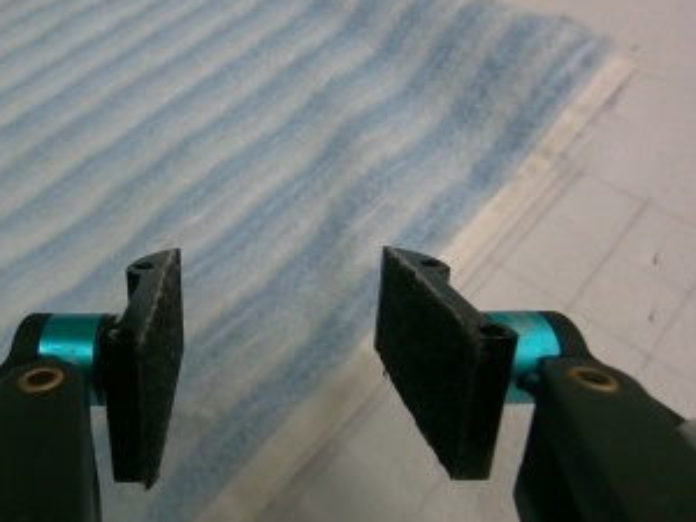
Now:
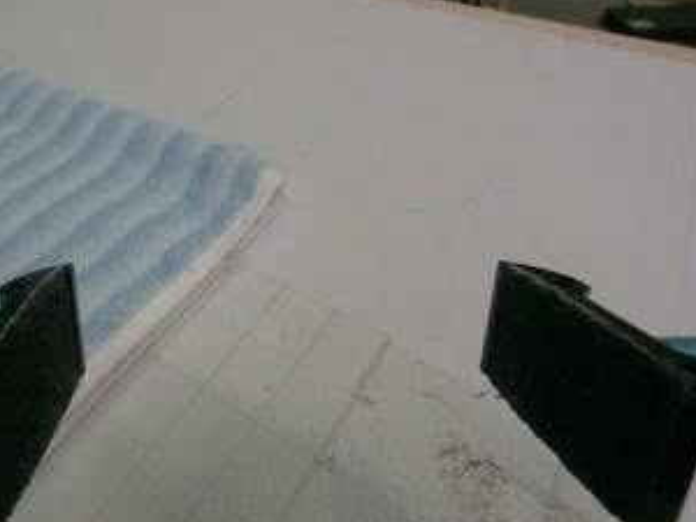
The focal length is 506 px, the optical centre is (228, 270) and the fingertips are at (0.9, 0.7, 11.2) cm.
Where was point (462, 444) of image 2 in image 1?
out of view
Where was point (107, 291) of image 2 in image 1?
[424, 194]
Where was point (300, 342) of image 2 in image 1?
[684, 269]
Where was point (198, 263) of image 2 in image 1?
[522, 170]
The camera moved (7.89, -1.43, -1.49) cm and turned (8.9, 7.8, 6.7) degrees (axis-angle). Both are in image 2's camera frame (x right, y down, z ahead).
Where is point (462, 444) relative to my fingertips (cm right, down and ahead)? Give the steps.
Same point in image 1: out of view, so can't triangulate
Depth ≈ 13.7 cm
Right of the camera = (x - centre x) * depth / focal length = (462 - 228) * 13.7 / 506 = 6.3 cm
Down from the camera = (y - centre y) * depth / focal length = (444 - 270) * 13.7 / 506 = 4.7 cm
From the fingertips = (right, down, depth) - fingertips = (6.3, 4.7, 13.7) - (0.9, 0.7, 11.2) = (5.4, 4.0, 2.5) cm
Between the fingers? no
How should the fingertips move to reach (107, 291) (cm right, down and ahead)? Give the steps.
Same point in image 1: (424, 194)
Lens distortion: small
With the camera's turn undone = (424, 194) rotated by (-8.9, -7.8, -6.7) degrees = (341, 257)
Parallax in x = 341 - 107 = 234 px
Pixels from centre = 341 - 228 = 113 px
Depth = (focal length * move right - pixels from centre * move ahead) / parallax = (506 * 7.89 - 113 * (-1.49)) / 234 = (3992.34 - (-168.37)) / 234 = 4160.71 / 234 = 17.8 cm
Right of the camera = (x - centre x) * depth / focal length = (107 - 228) * 17.8 / 506 = -4.3 cm
Down from the camera = (y - centre y) * depth / focal length = (291 - 270) * 17.8 / 506 = 0.7 cm
From the fingertips = (right, down, depth) - fingertips = (-4.3, 0.7, 17.8) - (0.9, 0.7, 11.2) = (-5.2, 0.0, 6.6) cm
Between the fingers? no
